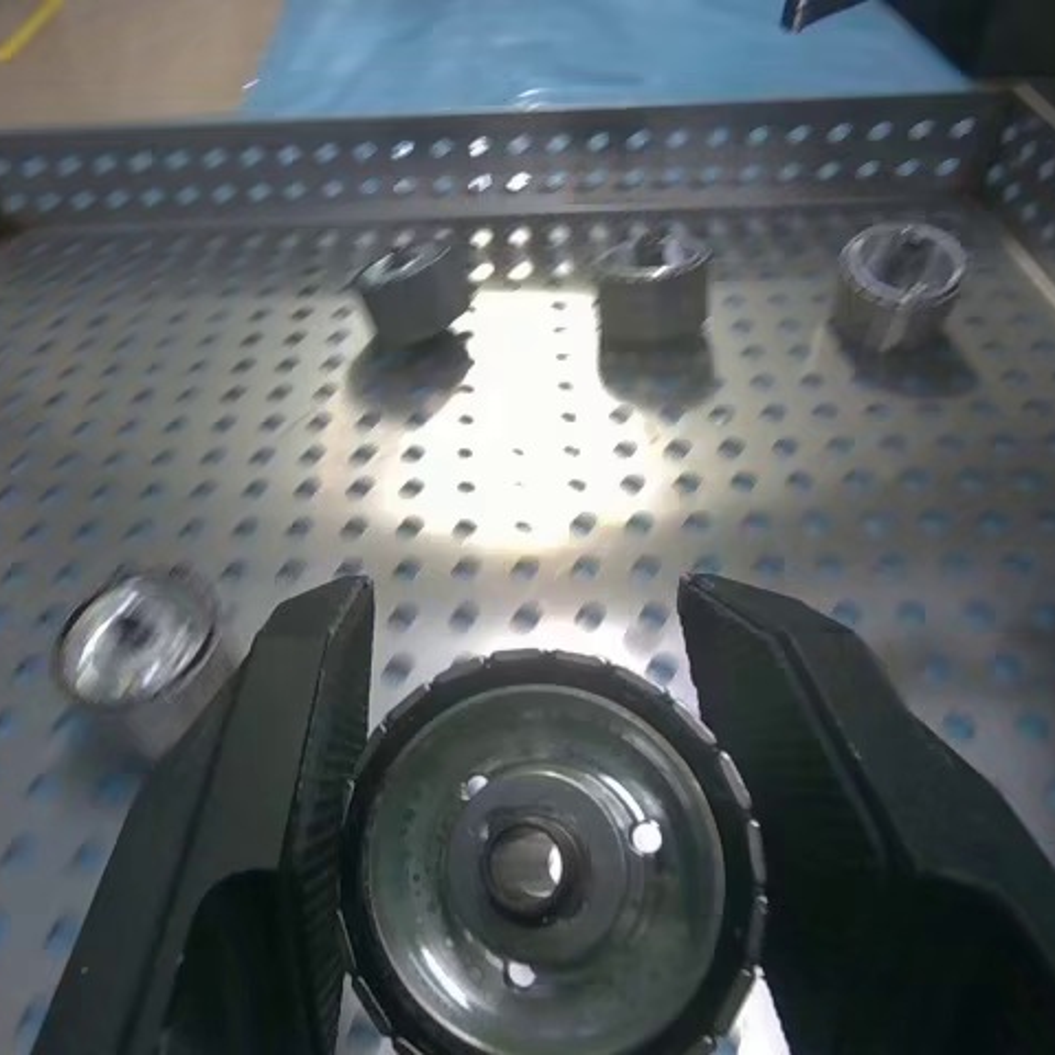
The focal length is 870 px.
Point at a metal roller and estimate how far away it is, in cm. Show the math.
Pixel: (900, 269)
Edges: (890, 352), (908, 224)
Size in pixels = √((908 - 890)² + (352 - 224)²) = 129 px
Real size ≈ 4.1 cm
Depth = focal length × real size / size in pixels = 870 × 4.1 / 129 = 27.7 cm
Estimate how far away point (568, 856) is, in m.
0.075
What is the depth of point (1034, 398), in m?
0.247
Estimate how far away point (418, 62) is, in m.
0.469
